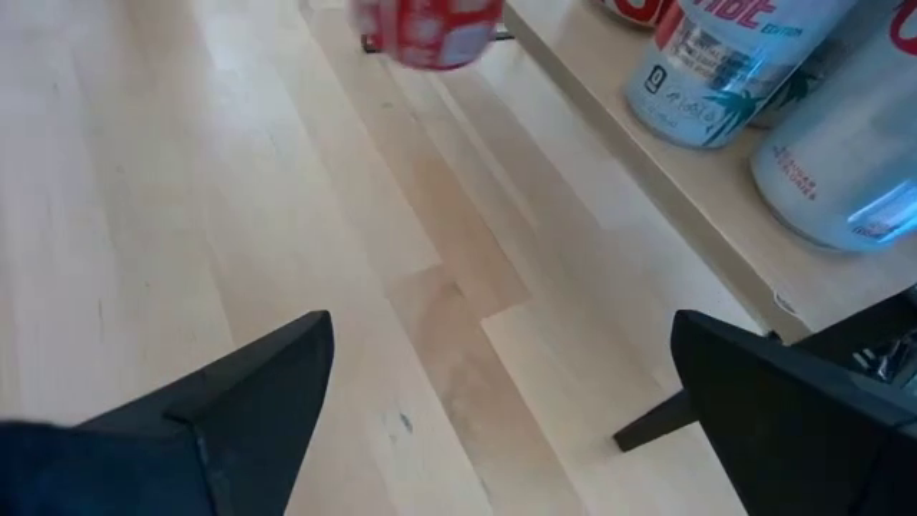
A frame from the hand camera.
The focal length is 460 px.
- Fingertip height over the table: 16.7 cm
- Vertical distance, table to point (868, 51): 20.6 cm
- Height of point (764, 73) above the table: 18.5 cm
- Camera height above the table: 26.2 cm
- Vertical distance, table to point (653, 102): 15.7 cm
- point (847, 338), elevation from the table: 15.0 cm
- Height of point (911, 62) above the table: 21.1 cm
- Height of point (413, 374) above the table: 0.0 cm
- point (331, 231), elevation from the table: 0.0 cm
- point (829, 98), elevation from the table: 18.9 cm
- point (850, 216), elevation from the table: 16.5 cm
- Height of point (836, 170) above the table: 17.6 cm
